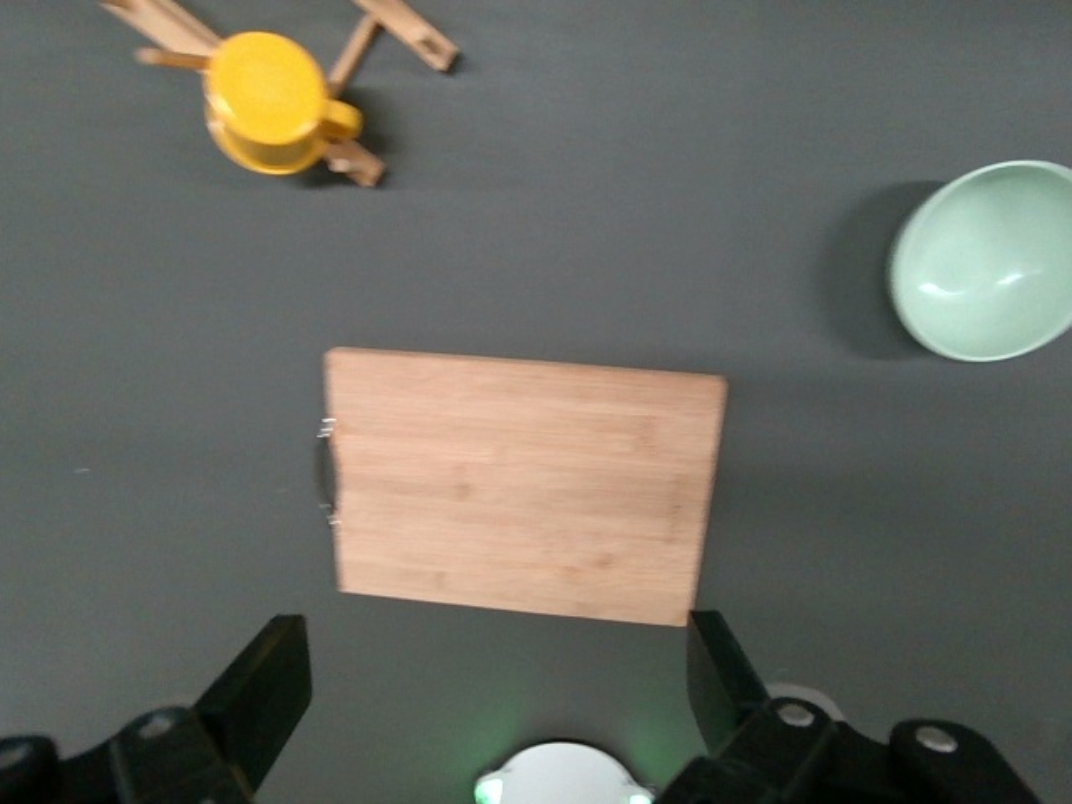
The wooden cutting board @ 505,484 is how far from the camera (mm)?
About 569 mm from the camera.
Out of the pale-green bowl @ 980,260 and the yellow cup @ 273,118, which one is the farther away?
The pale-green bowl is more distant.
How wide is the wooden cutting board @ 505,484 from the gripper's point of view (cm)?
That'd be about 32.8 cm.
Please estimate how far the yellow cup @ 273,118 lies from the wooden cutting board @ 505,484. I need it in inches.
My estimate is 12.9 in.
